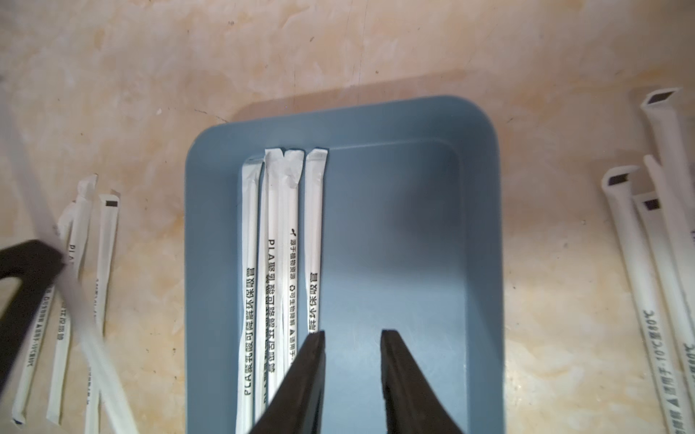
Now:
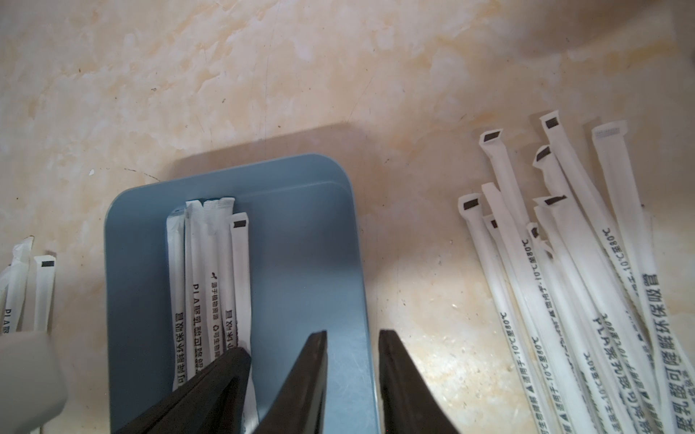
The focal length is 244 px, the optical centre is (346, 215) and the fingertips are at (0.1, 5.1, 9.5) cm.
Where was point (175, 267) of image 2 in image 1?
[249, 219]
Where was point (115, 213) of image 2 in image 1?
[194, 153]
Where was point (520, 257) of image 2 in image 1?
[685, 247]
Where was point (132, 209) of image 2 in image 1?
[210, 150]
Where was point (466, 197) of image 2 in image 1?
[616, 170]
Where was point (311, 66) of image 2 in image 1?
[422, 2]
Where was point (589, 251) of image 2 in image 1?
out of view
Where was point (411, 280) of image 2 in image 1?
[525, 261]
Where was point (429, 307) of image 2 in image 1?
[546, 294]
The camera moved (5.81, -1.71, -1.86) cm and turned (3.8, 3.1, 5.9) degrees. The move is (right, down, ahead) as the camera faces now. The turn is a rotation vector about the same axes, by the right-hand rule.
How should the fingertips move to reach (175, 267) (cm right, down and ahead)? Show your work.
Match in image 1: (249, 219)
Lens distortion: small
Without the rotation = (249, 219) rotated by (-3.8, -3.1, -5.9) degrees = (235, 246)
Disparity in x = 235 - 175 = 60 px
Pixels from centre = 235 - 346 = -111 px
Depth = (focal length · move right - pixels from centre · move ahead) / disparity = (244 · 5.81 - (-111) · (-1.86)) / 60 = (1417.64 - 206.46) / 60 = 1211.18 / 60 = 20.2 cm
Right of the camera ≈ -14.2 cm
Down from the camera ≈ 4.1 cm
Offset = (right, down, depth) - fingertips = (-14.2, 4.1, 20.2) - (0.1, 5.1, 9.5) = (-14.3, -1.0, 10.7) cm
Between the fingers? no
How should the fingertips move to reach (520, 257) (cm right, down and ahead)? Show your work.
Match in image 1: (685, 247)
Lens distortion: small
Without the rotation = (685, 247) rotated by (-3.8, -3.1, -5.9) degrees = (653, 228)
Disparity in x = 653 - 520 = 133 px
Pixels from centre = 653 - 346 = 307 px
Depth = (focal length · move right - pixels from centre · move ahead) / disparity = (244 · 5.81 - 307 · (-1.86)) / 133 = (1417.64 - (-571.02)) / 133 = 1988.66 / 133 = 15.0 cm
Right of the camera ≈ 10.7 cm
Down from the camera ≈ 2.4 cm
Offset = (right, down, depth) - fingertips = (10.7, 2.4, 15.0) - (0.1, 5.1, 9.5) = (10.6, -2.7, 5.5) cm
Between the fingers? no
